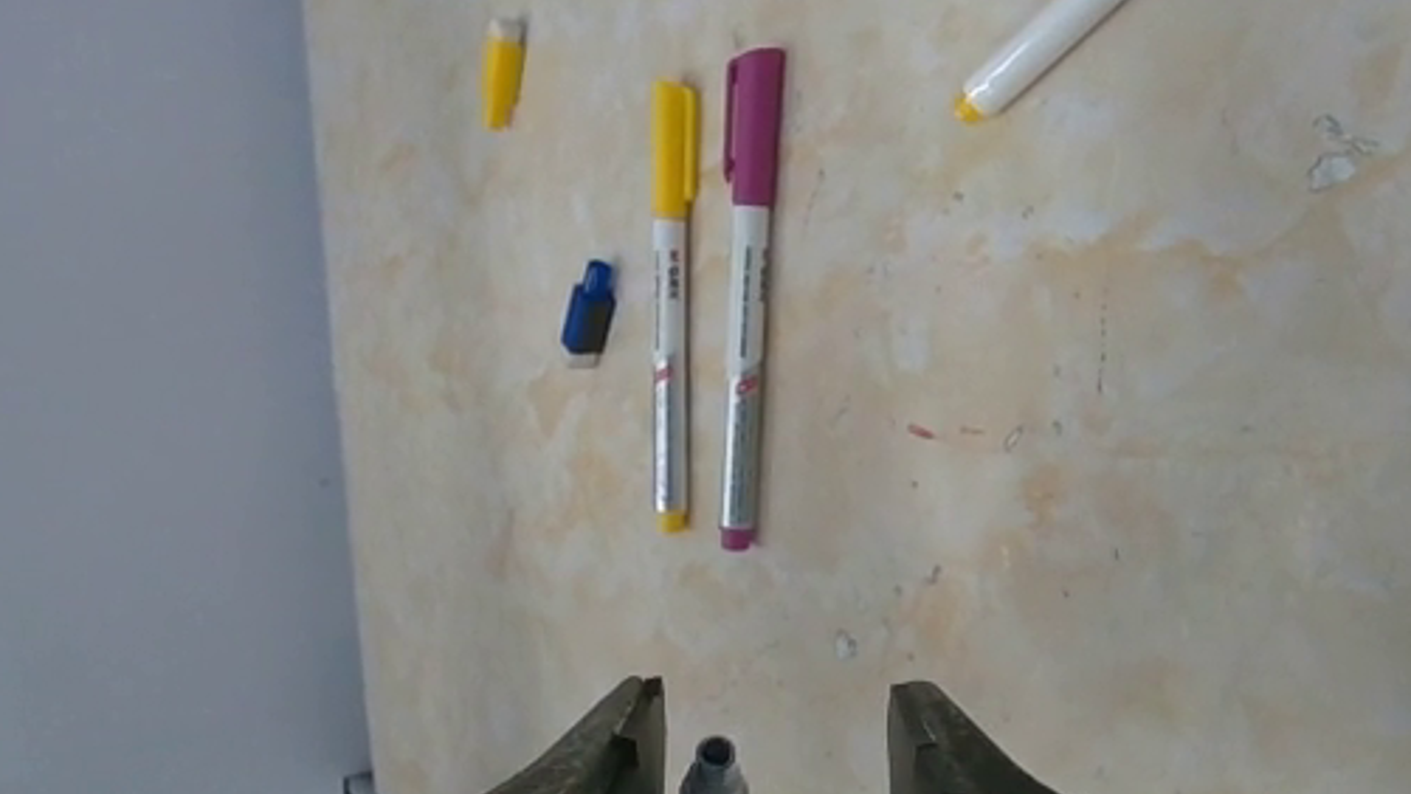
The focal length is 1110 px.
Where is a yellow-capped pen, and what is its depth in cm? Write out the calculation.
Position in the image: (674, 99)
Edge pixels: (674, 83), (674, 530)
Span in pixels = 530 - 83 = 447 px
Actual span: about 13.8 cm
Depth = focal length * actual span / span in pixels = 1110 * 13.8 / 447 = 34.3 cm
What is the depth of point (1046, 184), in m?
0.23
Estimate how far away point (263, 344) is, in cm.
73.0
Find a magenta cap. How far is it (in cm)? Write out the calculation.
Position in the image: (756, 71)
Edge pixels: (746, 202), (757, 48)
Span in pixels = sqrt((757 - 746)^2 + (202 - 48)^2) = 154 px
Actual span: about 4.0 cm
Depth = focal length * actual span / span in pixels = 1110 * 4.0 / 154 = 28.8 cm
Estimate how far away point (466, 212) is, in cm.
49.6
